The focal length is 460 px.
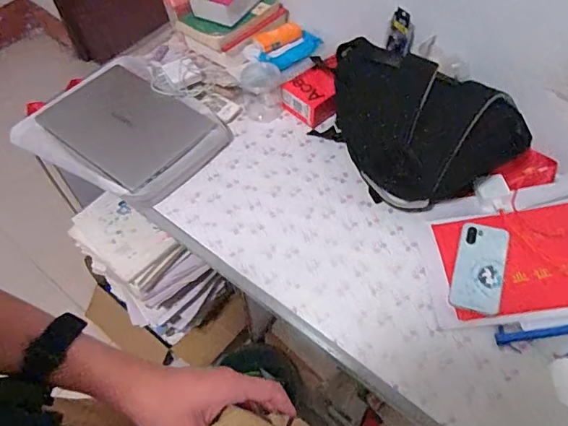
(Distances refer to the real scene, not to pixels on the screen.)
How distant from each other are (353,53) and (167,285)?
73.2 centimetres

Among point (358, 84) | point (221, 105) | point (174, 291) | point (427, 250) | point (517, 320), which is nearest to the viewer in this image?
point (517, 320)

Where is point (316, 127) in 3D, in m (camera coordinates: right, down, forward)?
(0.073, -0.194, 1.043)

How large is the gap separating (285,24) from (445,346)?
32.93 inches

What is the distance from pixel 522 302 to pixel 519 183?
0.870ft

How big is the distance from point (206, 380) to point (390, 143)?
627 millimetres

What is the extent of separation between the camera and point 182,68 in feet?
3.60

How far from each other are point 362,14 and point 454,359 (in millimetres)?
817

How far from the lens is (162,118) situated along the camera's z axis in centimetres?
107.4

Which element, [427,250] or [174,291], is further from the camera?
[174,291]

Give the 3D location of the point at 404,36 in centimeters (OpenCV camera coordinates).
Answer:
(25.0, -36.8, 96.0)

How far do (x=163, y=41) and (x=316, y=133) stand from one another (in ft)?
1.80

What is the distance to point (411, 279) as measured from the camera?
2.741ft

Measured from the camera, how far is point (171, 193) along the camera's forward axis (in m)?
0.94

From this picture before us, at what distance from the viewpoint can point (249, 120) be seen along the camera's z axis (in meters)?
1.08

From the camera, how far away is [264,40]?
1138mm

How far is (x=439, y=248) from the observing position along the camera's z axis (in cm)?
86.0

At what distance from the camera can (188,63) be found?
1.10 m

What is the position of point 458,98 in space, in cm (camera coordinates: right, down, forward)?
(31.4, -20.6, 83.0)

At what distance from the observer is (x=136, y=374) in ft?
1.25

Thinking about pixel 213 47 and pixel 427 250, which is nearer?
pixel 427 250

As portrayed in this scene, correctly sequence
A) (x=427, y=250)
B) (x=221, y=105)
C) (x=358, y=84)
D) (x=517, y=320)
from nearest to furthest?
1. (x=517, y=320)
2. (x=427, y=250)
3. (x=358, y=84)
4. (x=221, y=105)
